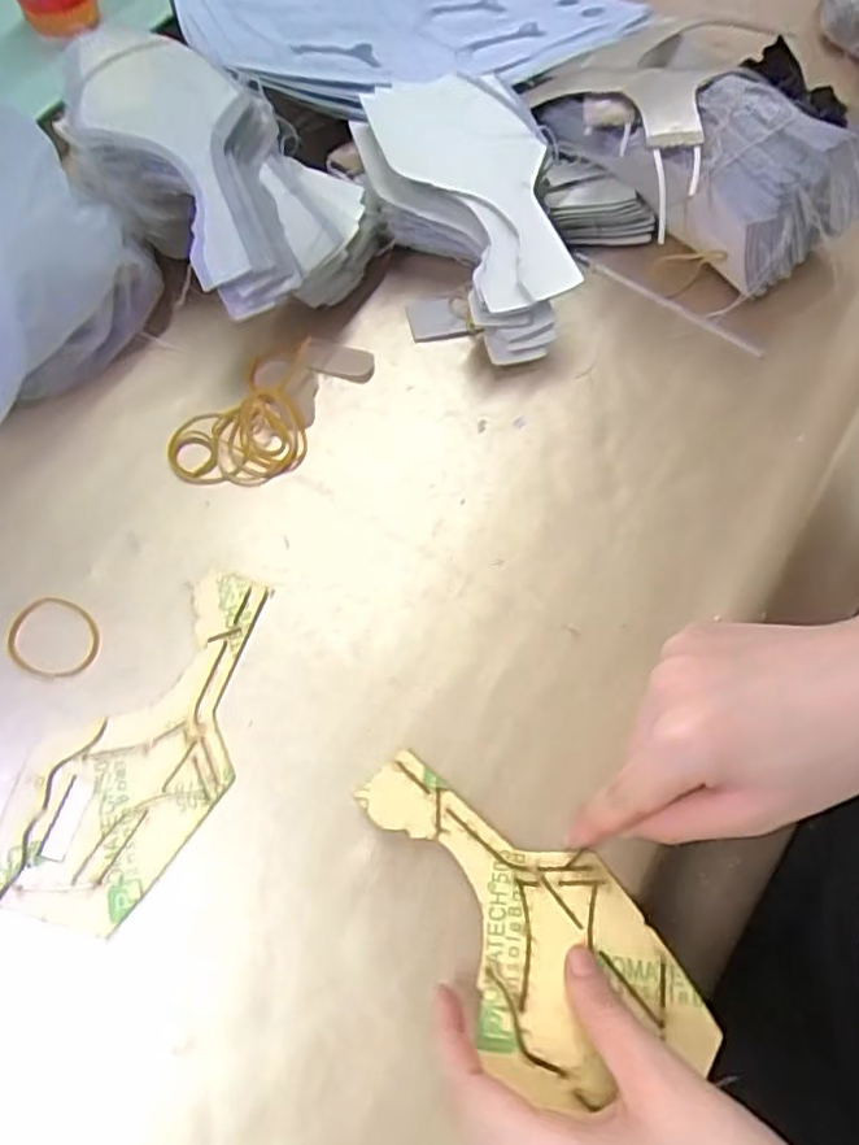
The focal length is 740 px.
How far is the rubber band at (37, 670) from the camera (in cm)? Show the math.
Edges: (6, 639), (100, 639)
Physical size ≈ 4.5 cm
Apparent size = 100 - 6 = 94 px
Distance = focal length · physical size / apparent size = 740 · 4.5 / 94 = 35.4 cm
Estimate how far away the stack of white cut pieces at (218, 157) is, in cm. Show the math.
Edges: (66, 51), (349, 295)
Physical size ≈ 21.2 cm
Apparent size = √((349 - 66)² + (295 - 51)²) = 374 px
Distance = focal length · physical size / apparent size = 740 · 21.2 / 374 = 41.9 cm
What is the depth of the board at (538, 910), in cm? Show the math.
Edges: (400, 751), (616, 1093)
Physical size ≈ 16.5 cm
Apparent size = √((616 - 400)² + (1093 - 751)²) = 404 px
Distance = focal length · physical size / apparent size = 740 · 16.5 / 404 = 30.2 cm
